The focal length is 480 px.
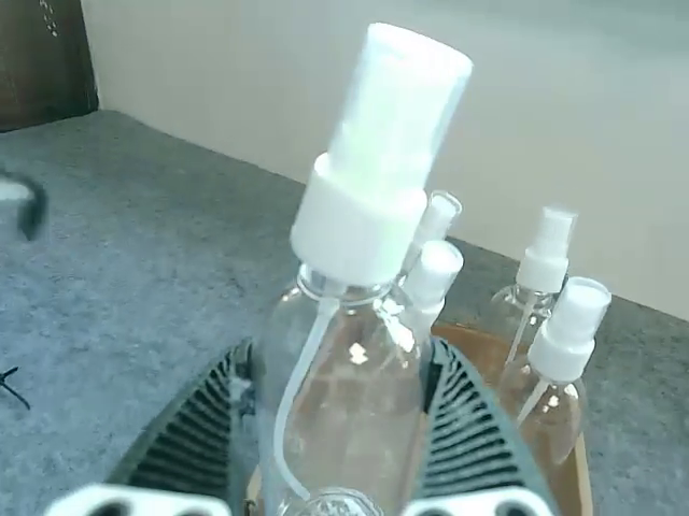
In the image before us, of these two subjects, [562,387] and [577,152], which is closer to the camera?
[562,387]

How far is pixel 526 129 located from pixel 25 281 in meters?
0.429

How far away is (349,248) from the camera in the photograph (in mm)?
90

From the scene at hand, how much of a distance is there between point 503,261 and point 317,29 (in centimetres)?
29.4

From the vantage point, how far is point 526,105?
0.415 m

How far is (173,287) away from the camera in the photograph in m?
0.390

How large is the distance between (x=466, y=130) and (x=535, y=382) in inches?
11.49

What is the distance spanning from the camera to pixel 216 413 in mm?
97

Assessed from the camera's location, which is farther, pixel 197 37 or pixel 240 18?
pixel 197 37

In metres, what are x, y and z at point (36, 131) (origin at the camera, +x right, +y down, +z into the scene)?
(-0.404, -0.160, 0.612)

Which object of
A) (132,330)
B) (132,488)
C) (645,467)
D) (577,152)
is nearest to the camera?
(132,488)

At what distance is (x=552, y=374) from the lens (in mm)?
204

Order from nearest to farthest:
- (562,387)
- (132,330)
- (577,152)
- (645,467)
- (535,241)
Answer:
(562,387) → (535,241) → (645,467) → (132,330) → (577,152)

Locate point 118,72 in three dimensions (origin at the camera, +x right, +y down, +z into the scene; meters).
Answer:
(-0.319, -0.250, 0.653)

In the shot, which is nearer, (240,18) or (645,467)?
(645,467)

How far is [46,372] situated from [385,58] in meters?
0.326

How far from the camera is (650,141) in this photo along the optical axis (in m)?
0.380

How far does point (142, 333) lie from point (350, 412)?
279mm

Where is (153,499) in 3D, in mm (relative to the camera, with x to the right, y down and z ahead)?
(-30, 35, 71)

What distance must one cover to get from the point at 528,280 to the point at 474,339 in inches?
3.36

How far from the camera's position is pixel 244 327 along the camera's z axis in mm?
359

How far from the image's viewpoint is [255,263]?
16.79 inches

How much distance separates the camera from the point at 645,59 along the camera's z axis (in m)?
0.358
